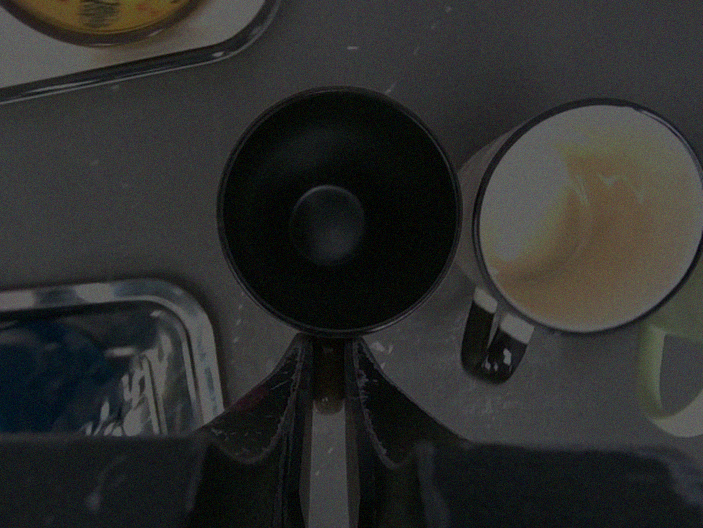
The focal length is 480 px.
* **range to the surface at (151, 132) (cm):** 26
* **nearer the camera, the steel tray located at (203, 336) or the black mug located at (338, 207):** black mug
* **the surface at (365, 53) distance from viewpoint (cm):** 26
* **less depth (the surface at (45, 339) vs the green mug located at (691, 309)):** green mug located at (691, 309)
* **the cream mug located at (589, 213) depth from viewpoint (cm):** 26
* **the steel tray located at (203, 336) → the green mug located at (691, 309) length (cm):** 24
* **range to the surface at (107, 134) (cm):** 26
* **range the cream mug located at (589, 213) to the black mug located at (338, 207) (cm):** 16
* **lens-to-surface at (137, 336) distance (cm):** 28
